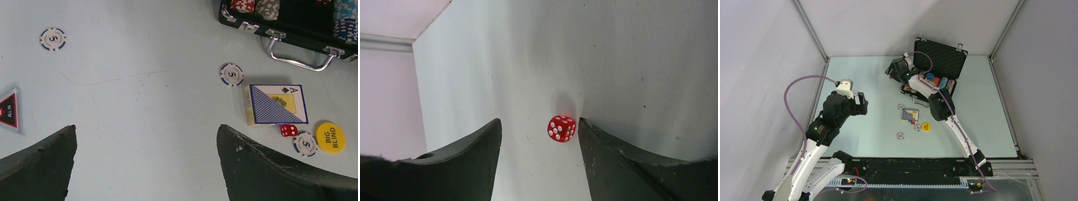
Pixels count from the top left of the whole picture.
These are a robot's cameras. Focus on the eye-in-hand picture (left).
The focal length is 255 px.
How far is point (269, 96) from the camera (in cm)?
40.0
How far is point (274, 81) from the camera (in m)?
0.431
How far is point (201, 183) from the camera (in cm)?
37.4
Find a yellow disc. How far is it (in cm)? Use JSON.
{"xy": [330, 137], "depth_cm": 41.0}
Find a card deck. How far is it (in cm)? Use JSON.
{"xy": [275, 104], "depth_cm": 39.7}
